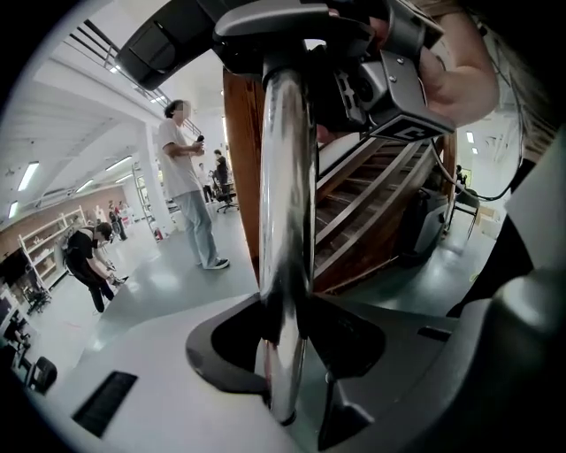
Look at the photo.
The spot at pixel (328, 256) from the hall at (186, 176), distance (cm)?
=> About 132 centimetres apart.
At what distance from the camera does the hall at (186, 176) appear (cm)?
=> The camera is 98 centimetres from the hall at (186, 176).
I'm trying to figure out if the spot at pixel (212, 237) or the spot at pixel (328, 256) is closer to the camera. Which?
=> That's the spot at pixel (328, 256).
